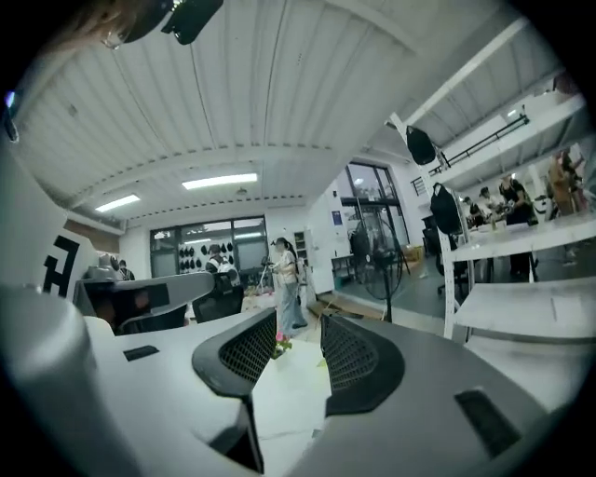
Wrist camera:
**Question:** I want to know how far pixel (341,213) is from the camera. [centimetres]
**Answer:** 425.1 centimetres

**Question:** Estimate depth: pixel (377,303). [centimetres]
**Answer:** 190.3 centimetres

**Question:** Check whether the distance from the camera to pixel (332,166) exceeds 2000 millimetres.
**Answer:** yes

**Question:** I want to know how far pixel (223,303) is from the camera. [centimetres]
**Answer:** 95.3 centimetres

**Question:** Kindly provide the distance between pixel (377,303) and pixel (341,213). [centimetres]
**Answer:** 296.1 centimetres

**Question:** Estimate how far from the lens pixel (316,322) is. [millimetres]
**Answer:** 2327 millimetres

